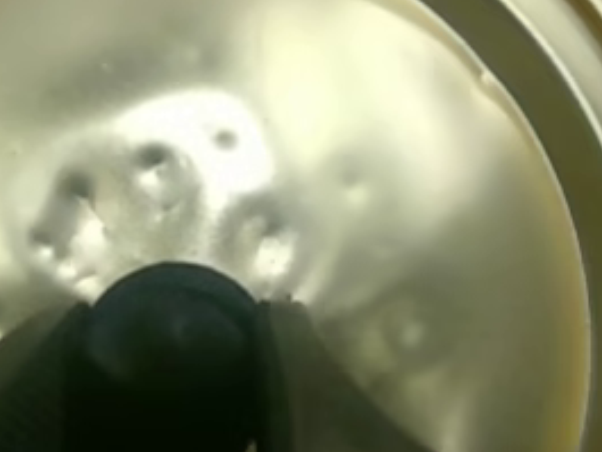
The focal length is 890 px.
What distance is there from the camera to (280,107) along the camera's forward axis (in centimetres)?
14.6

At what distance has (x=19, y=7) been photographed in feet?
0.468

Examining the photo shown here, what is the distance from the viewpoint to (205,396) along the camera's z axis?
0.118 m

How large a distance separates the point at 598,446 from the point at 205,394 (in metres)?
0.067

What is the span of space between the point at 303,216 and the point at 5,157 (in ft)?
0.163

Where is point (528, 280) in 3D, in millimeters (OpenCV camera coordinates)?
(37, 9, 149)

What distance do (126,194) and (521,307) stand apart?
0.220ft

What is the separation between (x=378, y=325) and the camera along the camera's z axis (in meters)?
0.146

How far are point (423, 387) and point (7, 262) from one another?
6.9 centimetres

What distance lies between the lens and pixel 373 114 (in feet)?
0.482

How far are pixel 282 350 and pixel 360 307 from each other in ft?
0.134

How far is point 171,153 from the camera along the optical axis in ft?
0.474

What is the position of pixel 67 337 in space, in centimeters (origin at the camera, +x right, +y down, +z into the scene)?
(-3.0, 1.4, 11.6)

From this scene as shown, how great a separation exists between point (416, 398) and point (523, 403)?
0.058 ft

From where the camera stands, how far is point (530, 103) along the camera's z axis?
0.147m

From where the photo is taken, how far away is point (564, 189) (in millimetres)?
149

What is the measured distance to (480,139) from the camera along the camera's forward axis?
0.148 meters

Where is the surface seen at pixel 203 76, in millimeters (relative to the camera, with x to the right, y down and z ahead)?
(-16, -25, 145)
